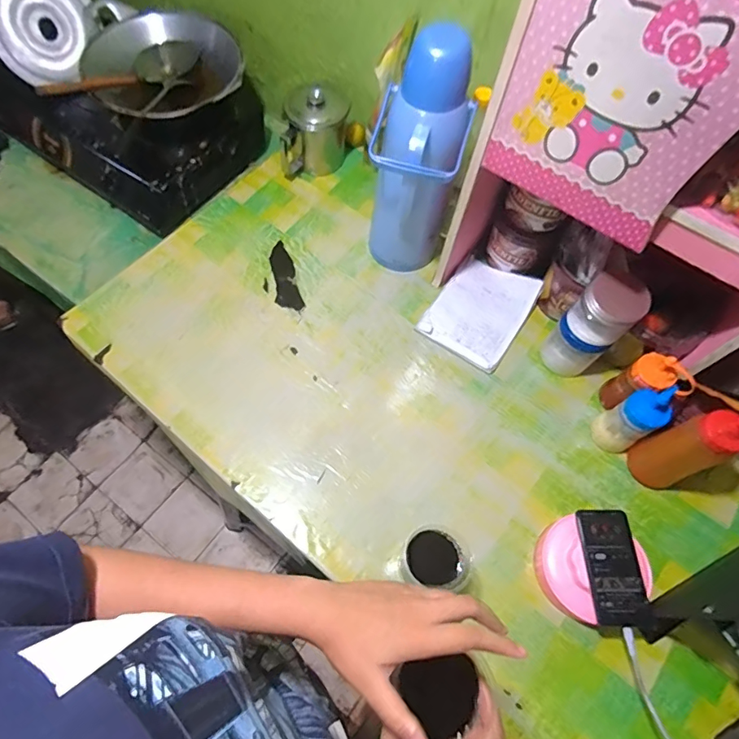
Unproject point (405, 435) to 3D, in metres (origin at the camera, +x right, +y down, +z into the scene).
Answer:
(0.059, 0.117, 0.798)

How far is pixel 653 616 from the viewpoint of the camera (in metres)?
0.662

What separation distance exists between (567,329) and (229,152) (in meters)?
0.834

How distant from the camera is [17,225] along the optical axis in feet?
3.501

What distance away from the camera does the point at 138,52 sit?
106.4 cm

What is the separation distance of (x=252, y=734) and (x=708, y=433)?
2.240 feet

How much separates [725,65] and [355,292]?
59.1 cm

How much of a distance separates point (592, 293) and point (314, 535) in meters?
0.570

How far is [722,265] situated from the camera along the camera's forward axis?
62.5 centimetres

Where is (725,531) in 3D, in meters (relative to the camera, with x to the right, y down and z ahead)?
(0.553, 0.257, 0.755)

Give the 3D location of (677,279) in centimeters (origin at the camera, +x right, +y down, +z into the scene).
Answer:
(51.3, -14.7, 83.7)

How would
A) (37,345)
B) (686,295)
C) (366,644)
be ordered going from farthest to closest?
(37,345) → (686,295) → (366,644)

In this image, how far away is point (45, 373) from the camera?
5.160 feet

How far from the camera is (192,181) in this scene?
1022 mm

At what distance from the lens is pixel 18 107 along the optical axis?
3.846ft

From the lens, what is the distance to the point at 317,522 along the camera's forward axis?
71.0 centimetres

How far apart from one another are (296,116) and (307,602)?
94.3cm

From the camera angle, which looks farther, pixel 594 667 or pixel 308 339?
pixel 308 339

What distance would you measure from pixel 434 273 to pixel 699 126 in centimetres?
48.4

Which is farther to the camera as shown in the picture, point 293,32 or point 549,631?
point 293,32

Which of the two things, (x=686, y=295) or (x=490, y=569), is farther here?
(x=686, y=295)

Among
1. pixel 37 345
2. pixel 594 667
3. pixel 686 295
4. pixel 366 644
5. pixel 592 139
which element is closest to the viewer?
pixel 366 644

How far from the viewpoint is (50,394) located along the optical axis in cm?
154.6
